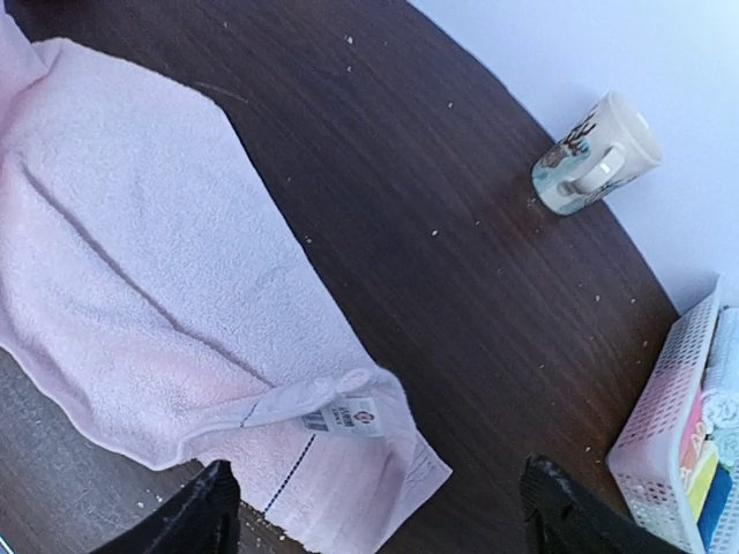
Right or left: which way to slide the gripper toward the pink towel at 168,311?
I'm going with left.
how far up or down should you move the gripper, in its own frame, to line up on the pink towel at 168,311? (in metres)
You'd move 0.028 m down.
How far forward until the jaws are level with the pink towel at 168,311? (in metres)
It's 0.139 m.
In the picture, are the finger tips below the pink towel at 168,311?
Yes.
